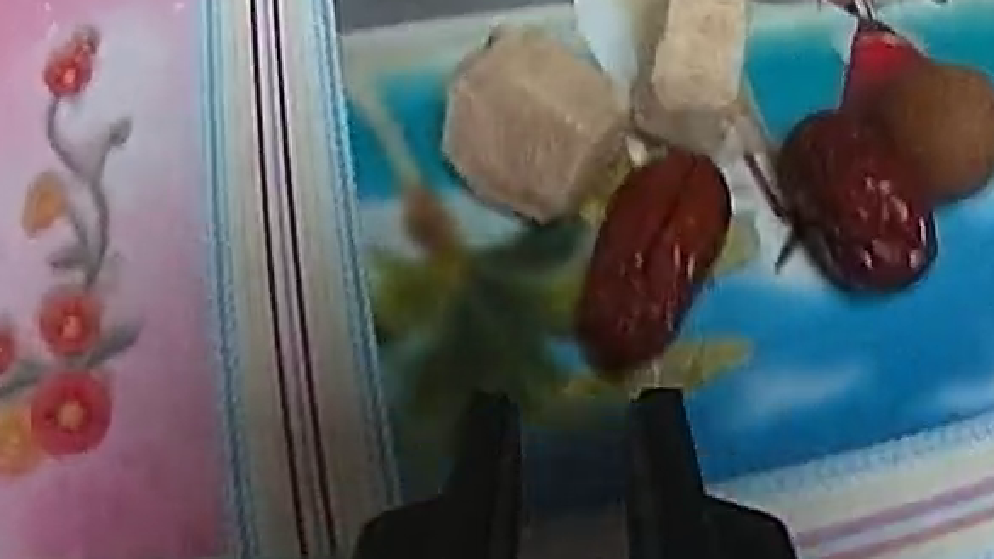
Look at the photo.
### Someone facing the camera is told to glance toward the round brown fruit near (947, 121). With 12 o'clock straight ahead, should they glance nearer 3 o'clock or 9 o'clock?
9 o'clock

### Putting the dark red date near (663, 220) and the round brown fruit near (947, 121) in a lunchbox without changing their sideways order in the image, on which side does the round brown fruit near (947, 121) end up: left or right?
right

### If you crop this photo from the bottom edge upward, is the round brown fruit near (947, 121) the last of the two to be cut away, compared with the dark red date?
yes

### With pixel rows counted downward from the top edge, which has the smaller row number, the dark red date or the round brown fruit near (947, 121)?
the round brown fruit

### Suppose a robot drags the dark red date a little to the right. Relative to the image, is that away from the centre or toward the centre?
away from the centre

